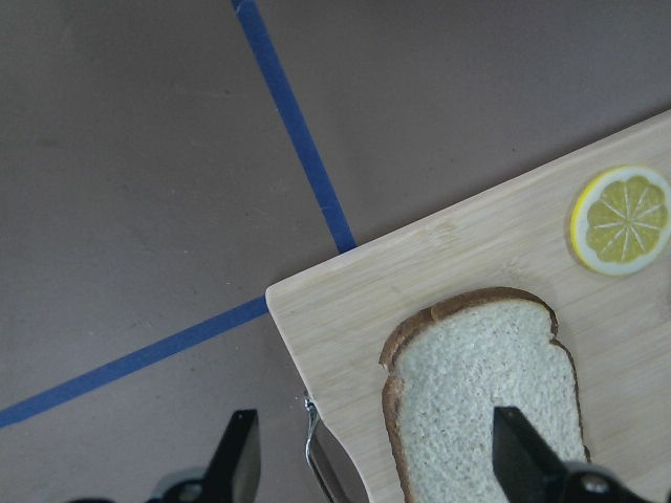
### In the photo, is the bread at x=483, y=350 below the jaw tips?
No.

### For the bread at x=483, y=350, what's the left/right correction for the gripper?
Looks like 63 mm right.

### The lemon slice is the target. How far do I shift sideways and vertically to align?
Adjust 135 mm right and 60 mm up.

